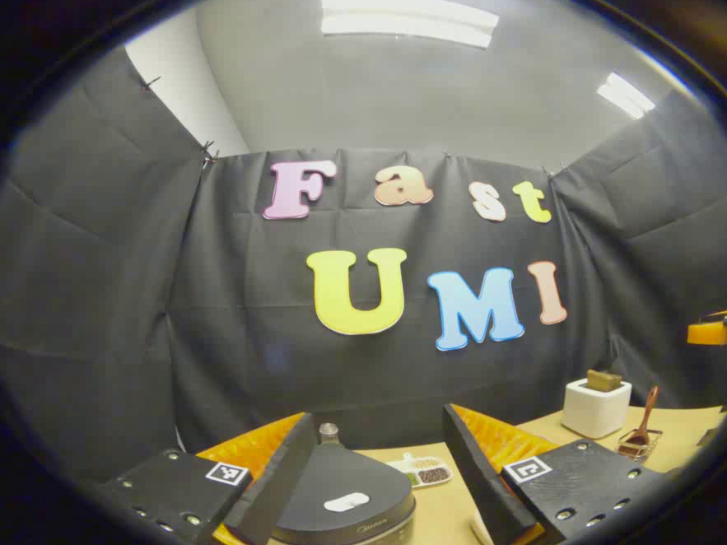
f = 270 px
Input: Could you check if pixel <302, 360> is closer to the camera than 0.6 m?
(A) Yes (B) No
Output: (B)
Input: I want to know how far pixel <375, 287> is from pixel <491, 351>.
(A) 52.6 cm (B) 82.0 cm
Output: (A)
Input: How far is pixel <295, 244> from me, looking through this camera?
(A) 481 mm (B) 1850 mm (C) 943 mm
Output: (C)
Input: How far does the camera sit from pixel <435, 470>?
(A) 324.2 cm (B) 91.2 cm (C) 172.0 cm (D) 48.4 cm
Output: (D)
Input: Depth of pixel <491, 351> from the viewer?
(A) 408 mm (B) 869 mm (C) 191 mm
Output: (B)
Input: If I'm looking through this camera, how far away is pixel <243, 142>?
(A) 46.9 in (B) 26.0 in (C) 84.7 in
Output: (C)
